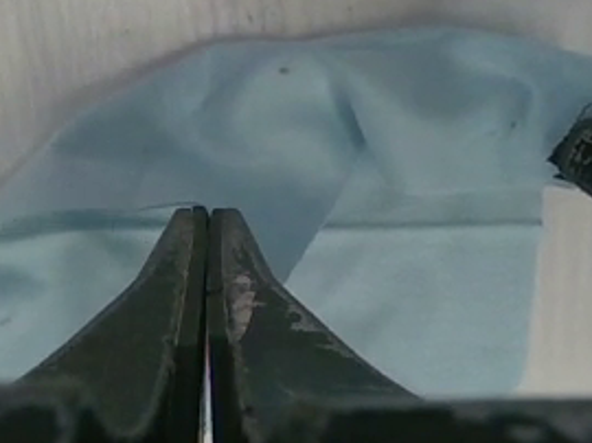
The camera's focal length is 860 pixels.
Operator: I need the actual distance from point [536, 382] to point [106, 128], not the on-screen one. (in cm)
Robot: Roughly 12.5 centimetres
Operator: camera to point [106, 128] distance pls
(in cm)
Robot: Roughly 17.3 centimetres
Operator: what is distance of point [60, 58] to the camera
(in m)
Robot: Roughly 0.167 metres
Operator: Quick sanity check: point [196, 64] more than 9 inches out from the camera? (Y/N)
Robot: N
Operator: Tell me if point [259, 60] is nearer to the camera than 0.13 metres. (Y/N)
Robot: N
